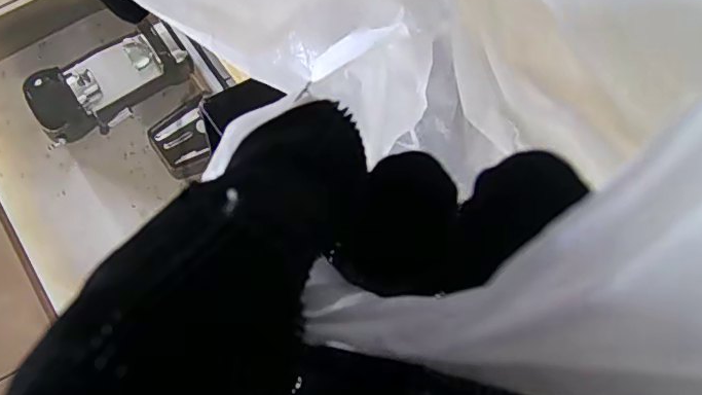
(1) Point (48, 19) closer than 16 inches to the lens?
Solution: No
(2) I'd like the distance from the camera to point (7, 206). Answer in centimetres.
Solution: 63.9
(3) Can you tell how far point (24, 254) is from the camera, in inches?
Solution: 23.8
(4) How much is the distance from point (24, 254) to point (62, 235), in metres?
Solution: 0.047
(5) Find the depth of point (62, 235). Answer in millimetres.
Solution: 628
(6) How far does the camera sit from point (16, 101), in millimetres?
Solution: 725
